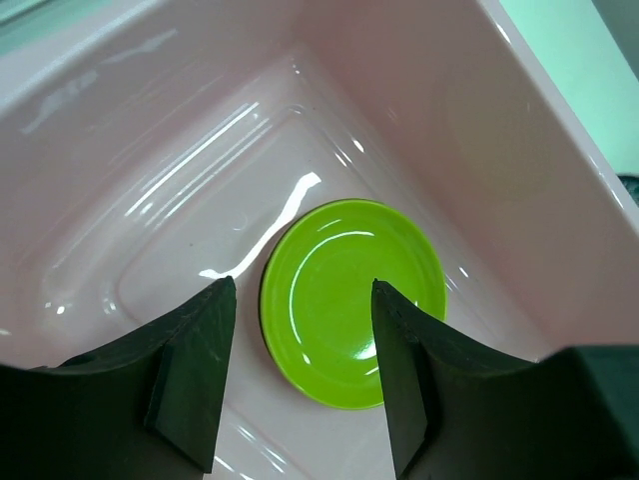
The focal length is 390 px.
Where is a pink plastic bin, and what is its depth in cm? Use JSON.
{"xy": [519, 150], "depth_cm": 25.4}
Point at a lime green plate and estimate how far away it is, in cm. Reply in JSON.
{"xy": [349, 301], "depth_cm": 30.1}
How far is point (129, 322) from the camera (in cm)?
25.7
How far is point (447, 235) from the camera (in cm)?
34.4
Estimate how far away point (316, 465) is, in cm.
29.3
